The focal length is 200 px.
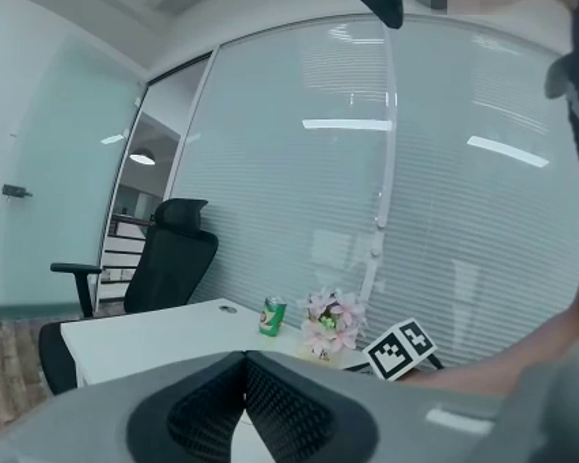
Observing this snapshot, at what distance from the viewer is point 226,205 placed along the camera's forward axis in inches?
37.45

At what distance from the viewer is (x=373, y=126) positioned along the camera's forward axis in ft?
2.59

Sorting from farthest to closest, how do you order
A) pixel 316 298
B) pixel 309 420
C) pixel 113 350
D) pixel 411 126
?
pixel 411 126, pixel 316 298, pixel 113 350, pixel 309 420

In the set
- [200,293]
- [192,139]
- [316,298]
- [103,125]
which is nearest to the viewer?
[316,298]

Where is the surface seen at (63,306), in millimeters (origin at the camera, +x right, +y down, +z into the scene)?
(-1938, 618, 1034)

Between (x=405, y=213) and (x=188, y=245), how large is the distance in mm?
860

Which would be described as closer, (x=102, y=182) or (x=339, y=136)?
(x=339, y=136)

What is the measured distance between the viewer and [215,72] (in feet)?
3.82

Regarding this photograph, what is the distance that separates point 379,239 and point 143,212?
1.88m

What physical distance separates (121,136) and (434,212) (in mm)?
2301

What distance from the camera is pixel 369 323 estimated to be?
67.4 centimetres

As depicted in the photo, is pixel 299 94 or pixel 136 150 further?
pixel 136 150

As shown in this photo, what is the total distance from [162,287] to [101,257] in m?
1.32

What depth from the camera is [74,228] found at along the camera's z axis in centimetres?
113.3

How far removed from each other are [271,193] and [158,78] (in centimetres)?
187.7

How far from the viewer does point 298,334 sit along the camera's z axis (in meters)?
0.63

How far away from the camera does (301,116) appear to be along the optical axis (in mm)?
900

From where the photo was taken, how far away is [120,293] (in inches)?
67.76

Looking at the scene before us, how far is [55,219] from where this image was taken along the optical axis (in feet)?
3.20

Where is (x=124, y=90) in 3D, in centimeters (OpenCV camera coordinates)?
(-144.5, -140.0, 134.6)

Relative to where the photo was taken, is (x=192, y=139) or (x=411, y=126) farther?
(x=192, y=139)

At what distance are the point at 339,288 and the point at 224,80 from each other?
1347 mm

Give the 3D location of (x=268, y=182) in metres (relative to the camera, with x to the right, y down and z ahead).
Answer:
(-0.089, -0.217, 0.897)
